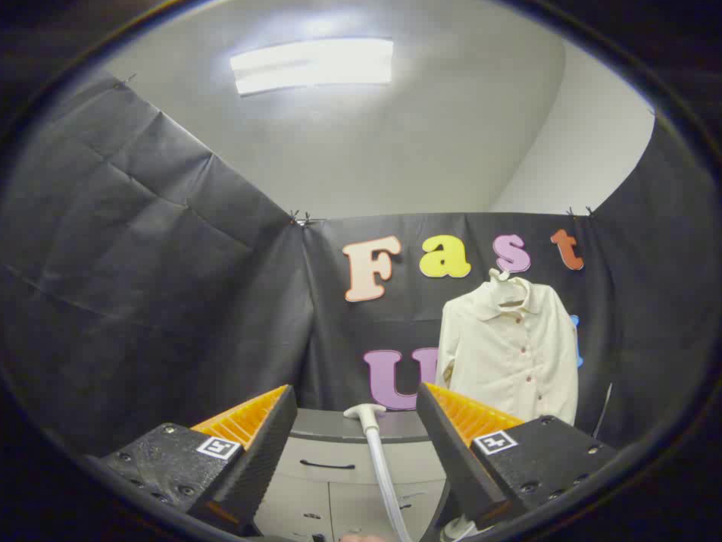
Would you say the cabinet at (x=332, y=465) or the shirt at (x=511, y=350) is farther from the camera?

The shirt, by depth.

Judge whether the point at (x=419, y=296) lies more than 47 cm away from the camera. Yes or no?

yes

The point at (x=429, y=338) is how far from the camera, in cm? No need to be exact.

I'd say 89 cm.

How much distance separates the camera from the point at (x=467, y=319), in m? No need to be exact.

Somewhere near 0.61 m.

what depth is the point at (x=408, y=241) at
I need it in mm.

The depth is 1159 mm.

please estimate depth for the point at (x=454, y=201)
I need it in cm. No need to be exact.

About 260 cm from the camera.

